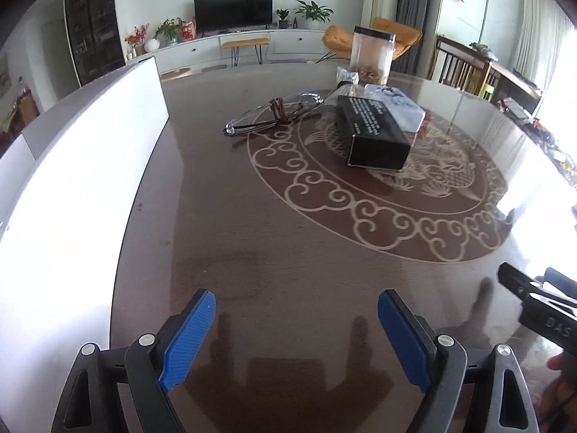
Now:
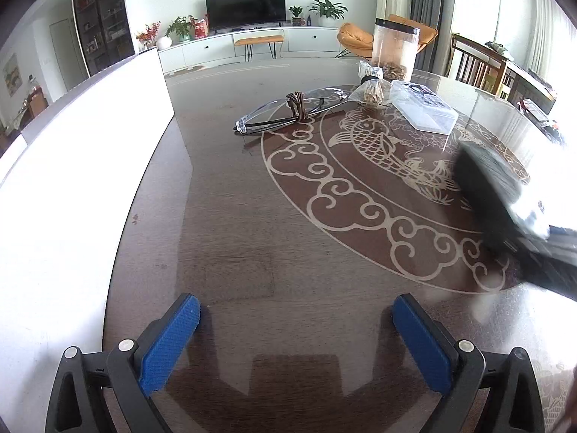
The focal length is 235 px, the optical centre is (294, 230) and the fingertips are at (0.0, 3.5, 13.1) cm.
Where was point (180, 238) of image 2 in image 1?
[177, 230]
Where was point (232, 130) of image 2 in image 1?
[222, 132]
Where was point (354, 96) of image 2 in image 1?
[330, 100]
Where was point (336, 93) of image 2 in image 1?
[313, 98]
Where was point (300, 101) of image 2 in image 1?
[280, 106]
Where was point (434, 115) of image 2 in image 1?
[402, 114]
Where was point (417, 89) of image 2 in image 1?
[388, 92]
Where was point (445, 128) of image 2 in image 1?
[414, 126]
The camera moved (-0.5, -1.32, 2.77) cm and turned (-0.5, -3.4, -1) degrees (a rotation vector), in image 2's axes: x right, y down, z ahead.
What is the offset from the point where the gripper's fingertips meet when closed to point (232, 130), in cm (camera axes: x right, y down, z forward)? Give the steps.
Same point in image 1: (222, 132)
Lens distortion: too large to triangulate
Estimated depth ≈ 20.9 cm
Right of the camera ≈ -6.1 cm
Down from the camera ≈ -9.8 cm
From the fingertips = (right, down, depth) - fingertips = (-6.1, -9.8, 20.9) - (0.0, 3.5, 13.1) = (-6.1, -13.3, 7.8) cm
Between the fingers? no
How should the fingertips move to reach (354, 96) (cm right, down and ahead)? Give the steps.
Same point in image 1: (330, 100)
Lens distortion: too large to triangulate
Estimated depth ≈ 21.7 cm
Right of the camera ≈ 6.5 cm
Down from the camera ≈ -14.5 cm
From the fingertips = (right, down, depth) - fingertips = (6.5, -14.5, 21.7) - (0.0, 3.5, 13.1) = (6.5, -18.0, 8.6) cm
Between the fingers? no
